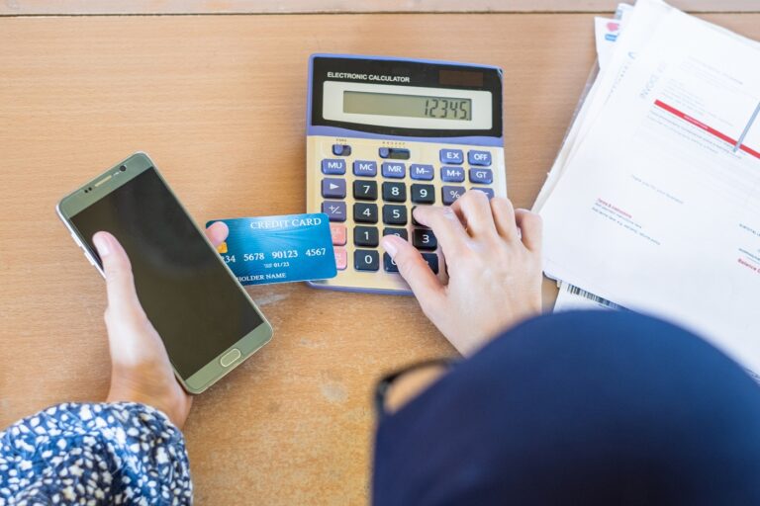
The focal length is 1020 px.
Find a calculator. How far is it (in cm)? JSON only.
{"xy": [395, 155], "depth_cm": 73.5}
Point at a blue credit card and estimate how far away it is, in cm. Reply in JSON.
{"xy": [279, 248], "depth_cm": 69.2}
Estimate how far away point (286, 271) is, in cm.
69.0
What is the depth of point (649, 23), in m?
0.81
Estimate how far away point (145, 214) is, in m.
0.66
